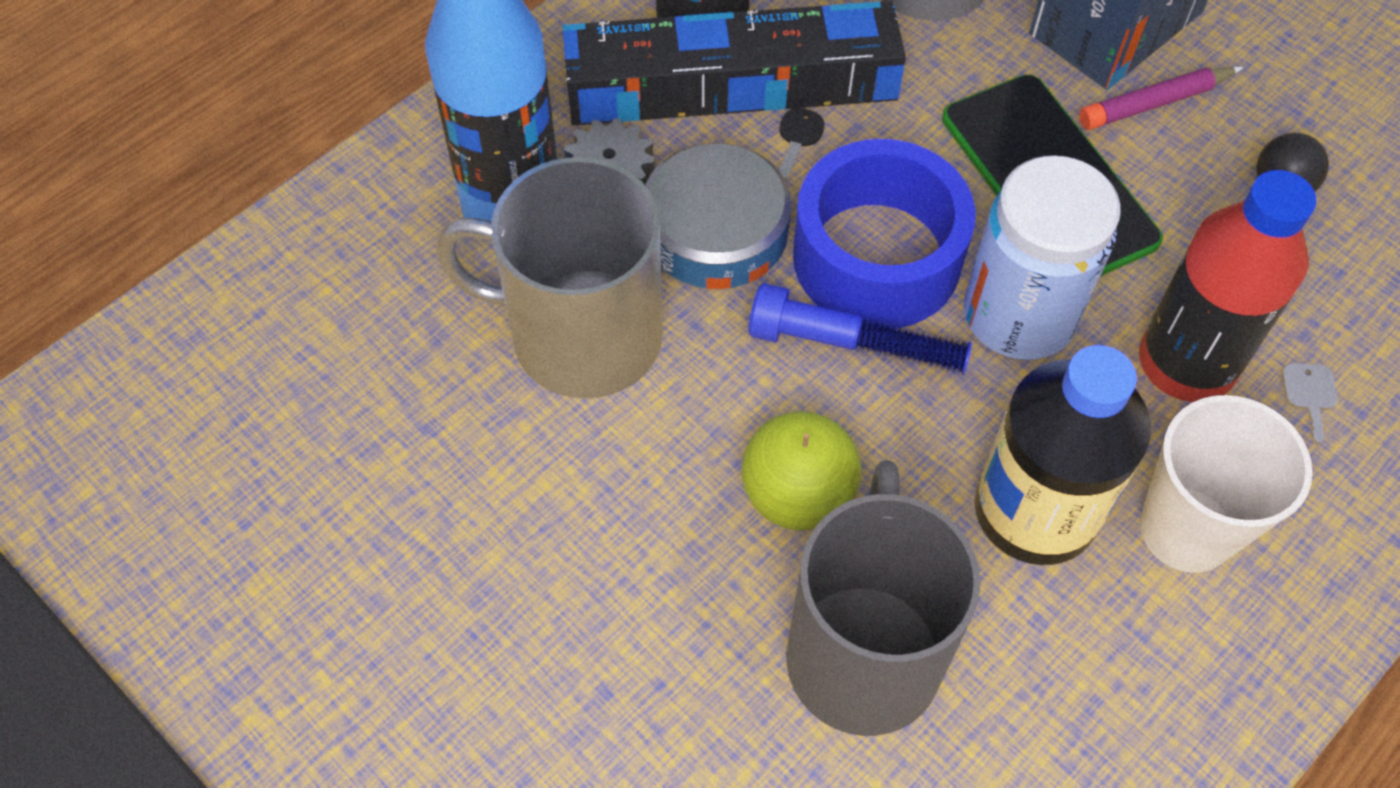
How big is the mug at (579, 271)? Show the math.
Real span ≈ 12.5 cm
Opposite edges: (510, 186), (653, 362)
Span in the image = √((653 - 510)² + (362 - 186)²) = 227 px
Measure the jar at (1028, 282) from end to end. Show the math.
Real span ≈ 11.6 cm
Opposite edges: (1001, 353), (1078, 160)
Span in the image = √((1078 - 1001)² + (353 - 160)²) = 208 px
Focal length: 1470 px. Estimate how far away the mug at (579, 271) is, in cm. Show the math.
Distance = focal length · real span / span in the image = 1470 · 12.5 / 227 = 80.9 cm
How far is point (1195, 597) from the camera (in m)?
0.757
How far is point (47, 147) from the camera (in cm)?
197.9
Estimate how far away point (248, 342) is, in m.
0.828
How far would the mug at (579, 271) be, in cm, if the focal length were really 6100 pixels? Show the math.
Distance = focal length · real span / span in the image = 6100 · 12.5 / 227 = 335.9 cm
